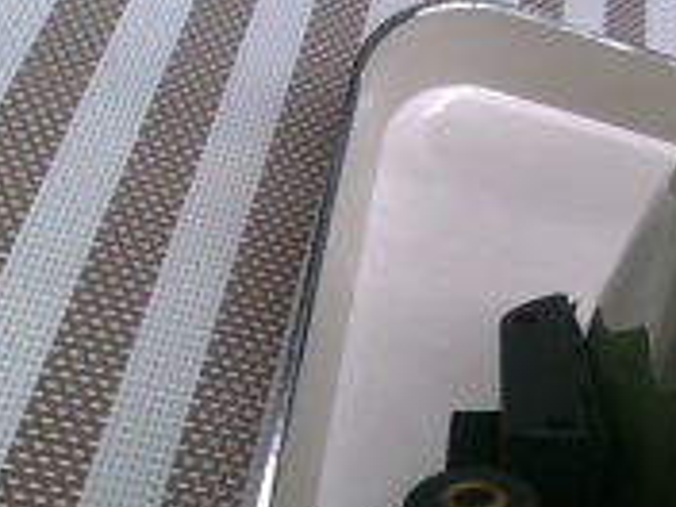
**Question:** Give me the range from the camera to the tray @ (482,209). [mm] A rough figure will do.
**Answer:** 168 mm

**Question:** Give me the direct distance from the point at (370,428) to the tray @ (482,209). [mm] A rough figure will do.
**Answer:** 53 mm

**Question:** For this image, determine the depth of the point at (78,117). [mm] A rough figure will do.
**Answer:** 166 mm

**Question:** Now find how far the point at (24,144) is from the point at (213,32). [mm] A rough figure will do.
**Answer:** 44 mm

